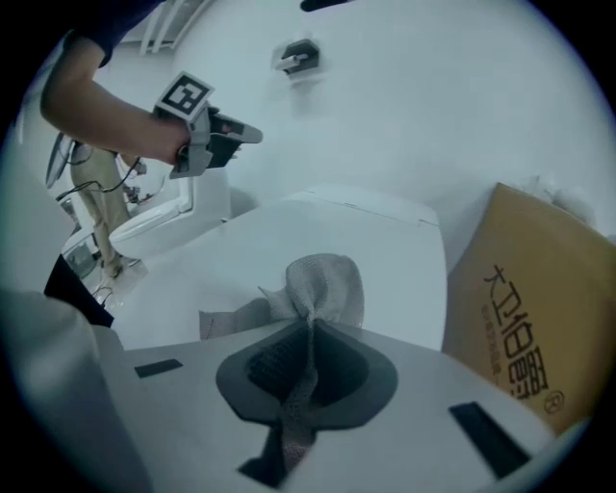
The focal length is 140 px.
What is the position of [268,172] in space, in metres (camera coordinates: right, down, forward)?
(-0.261, -0.449, 0.809)

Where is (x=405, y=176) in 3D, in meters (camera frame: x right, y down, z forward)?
(0.356, -0.265, 0.462)

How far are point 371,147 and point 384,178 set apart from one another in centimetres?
13.2

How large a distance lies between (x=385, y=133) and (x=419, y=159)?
0.155 metres

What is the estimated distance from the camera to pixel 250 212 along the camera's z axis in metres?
0.327

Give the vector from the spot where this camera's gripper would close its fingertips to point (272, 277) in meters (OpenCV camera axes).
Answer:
(-0.038, -0.017, 0.059)

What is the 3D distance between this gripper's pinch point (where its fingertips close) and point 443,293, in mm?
169

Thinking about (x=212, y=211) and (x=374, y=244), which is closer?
(x=374, y=244)

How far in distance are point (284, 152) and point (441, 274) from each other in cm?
81.8

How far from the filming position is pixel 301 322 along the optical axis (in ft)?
0.328

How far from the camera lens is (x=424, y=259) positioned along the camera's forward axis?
0.612 feet

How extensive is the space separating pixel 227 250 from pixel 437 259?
32.5cm

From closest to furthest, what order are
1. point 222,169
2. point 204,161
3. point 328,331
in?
point 328,331 < point 204,161 < point 222,169

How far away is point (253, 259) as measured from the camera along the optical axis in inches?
7.53

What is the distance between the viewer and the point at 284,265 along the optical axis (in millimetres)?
183

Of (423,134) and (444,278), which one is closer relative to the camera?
(444,278)

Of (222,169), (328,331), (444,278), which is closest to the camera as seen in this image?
(328,331)

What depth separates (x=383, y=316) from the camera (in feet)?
0.410

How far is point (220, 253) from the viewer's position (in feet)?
0.657

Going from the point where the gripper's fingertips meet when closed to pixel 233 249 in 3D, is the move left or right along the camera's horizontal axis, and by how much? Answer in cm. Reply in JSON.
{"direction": "left", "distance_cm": 11.2}

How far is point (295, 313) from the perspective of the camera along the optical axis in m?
0.112

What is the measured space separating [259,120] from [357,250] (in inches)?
36.47

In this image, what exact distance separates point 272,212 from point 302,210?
6.9 centimetres

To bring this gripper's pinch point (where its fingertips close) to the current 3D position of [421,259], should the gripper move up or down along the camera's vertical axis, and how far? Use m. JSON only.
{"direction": "up", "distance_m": 0.034}

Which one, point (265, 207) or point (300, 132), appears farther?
point (300, 132)

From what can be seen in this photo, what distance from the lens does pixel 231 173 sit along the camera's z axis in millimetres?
1003

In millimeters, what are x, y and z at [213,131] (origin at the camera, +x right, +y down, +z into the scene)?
(-158, -186, 171)
